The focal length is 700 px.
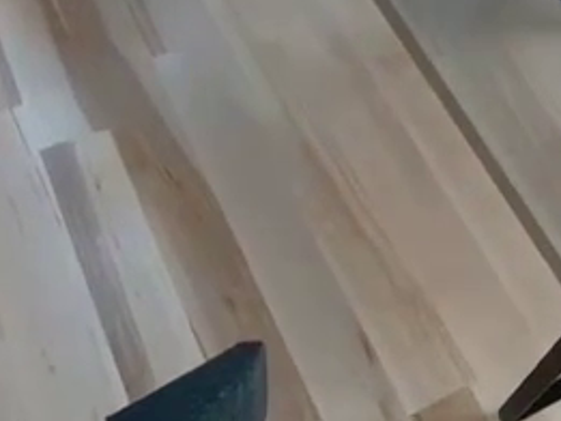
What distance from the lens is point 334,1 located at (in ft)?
1.746

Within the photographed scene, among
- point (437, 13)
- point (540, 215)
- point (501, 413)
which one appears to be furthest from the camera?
point (501, 413)

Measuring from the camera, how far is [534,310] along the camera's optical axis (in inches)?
15.74

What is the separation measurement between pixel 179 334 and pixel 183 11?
0.819 ft

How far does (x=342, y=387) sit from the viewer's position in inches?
14.94

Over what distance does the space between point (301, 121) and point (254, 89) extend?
0.042 metres

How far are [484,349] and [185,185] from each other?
20.9cm

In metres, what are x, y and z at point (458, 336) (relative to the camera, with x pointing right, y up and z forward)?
(0.104, -0.073, 0.393)

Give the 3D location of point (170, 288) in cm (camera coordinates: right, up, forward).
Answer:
(-6.2, -4.6, 41.3)

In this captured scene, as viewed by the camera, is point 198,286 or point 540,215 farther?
point 198,286

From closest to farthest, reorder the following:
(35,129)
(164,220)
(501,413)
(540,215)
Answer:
(540,215) → (501,413) → (164,220) → (35,129)

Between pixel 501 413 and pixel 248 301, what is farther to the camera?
pixel 248 301

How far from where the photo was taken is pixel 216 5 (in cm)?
52.9

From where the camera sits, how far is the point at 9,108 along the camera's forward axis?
48.2 cm

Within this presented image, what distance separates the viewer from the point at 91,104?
482mm

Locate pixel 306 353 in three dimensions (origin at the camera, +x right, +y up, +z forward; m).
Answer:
(0.016, -0.081, 0.391)

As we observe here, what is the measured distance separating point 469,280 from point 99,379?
21.8 centimetres

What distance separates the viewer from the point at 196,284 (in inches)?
16.30

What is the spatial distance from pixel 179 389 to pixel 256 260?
338mm

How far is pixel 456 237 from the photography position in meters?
0.426

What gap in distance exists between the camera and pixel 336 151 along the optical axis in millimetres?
461

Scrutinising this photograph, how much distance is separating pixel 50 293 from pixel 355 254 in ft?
0.580

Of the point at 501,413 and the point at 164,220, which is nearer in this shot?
the point at 501,413
